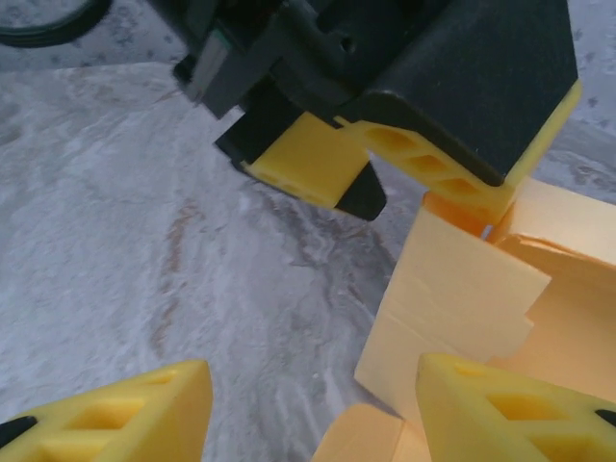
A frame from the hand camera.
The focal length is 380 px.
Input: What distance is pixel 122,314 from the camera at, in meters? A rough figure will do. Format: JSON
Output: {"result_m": 0.19}
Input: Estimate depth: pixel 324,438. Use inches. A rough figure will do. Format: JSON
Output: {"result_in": 6}
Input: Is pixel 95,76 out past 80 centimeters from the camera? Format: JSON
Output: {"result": false}
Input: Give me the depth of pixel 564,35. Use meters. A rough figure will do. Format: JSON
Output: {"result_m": 0.09}
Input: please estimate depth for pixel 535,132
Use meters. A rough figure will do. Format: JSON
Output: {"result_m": 0.08}
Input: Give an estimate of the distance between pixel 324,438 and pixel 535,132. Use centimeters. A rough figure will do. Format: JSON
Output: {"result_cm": 13}
